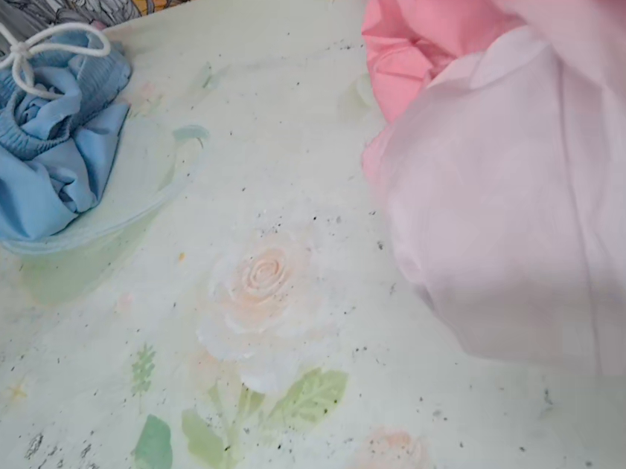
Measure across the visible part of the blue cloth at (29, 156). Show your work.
Real size ≈ 19.0 cm
Edge pixels: (9, 238), (56, 51)
Size in pixels = √((56 − 9)² + (238 − 51)²) = 193 px
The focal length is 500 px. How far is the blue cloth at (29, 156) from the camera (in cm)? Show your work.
Depth = focal length × real size ÷ size in pixels = 500 × 19.0 ÷ 193 = 49.2 cm
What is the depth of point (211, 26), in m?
0.54
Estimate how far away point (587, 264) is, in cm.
15.2
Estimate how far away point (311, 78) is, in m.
0.42
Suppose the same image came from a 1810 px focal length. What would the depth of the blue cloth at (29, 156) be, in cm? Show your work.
Depth = focal length × real size ÷ size in pixels = 1810 × 19.0 ÷ 193 = 178.2 cm
